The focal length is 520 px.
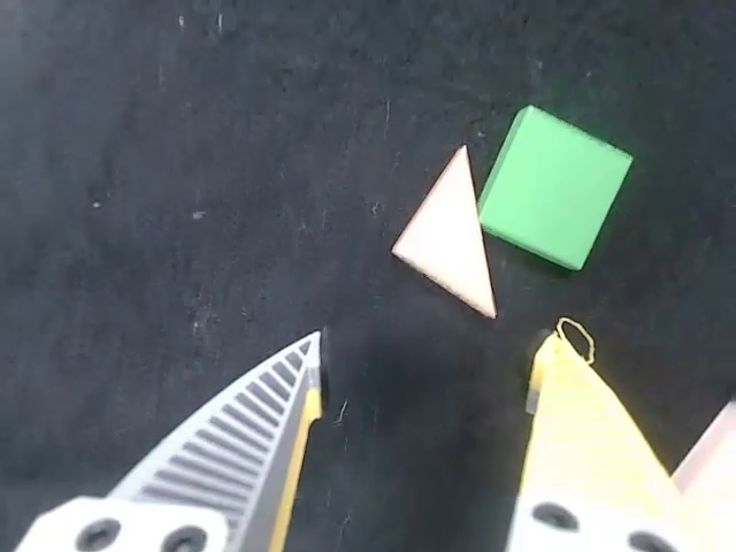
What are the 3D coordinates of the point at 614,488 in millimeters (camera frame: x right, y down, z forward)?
(38, 32, 81)

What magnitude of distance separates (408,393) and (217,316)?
63 millimetres

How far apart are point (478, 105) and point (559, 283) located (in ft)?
0.196

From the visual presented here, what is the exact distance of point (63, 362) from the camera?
15.5cm

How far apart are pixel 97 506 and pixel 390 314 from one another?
9.8 centimetres

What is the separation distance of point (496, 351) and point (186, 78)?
0.403 feet

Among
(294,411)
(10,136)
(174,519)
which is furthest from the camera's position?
(10,136)

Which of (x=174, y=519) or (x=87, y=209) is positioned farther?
(x=87, y=209)

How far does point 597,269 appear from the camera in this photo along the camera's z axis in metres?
0.161

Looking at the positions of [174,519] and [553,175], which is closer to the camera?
[174,519]

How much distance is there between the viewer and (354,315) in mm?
158

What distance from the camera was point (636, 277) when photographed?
0.162 m

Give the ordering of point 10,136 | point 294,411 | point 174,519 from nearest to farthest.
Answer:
point 174,519 → point 294,411 → point 10,136

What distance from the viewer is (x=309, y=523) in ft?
0.530

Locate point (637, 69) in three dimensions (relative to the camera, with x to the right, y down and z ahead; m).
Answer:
(0.082, -0.064, 0.159)

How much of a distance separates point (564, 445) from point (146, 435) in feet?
0.400

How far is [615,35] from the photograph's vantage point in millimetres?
158

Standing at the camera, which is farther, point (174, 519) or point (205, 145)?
point (205, 145)

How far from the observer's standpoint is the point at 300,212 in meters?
0.156

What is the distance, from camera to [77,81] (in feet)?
0.491

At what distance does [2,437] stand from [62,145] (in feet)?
0.290

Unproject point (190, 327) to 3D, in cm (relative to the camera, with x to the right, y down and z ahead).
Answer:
(-5.3, 1.4, 15.6)

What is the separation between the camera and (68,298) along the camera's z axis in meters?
0.153
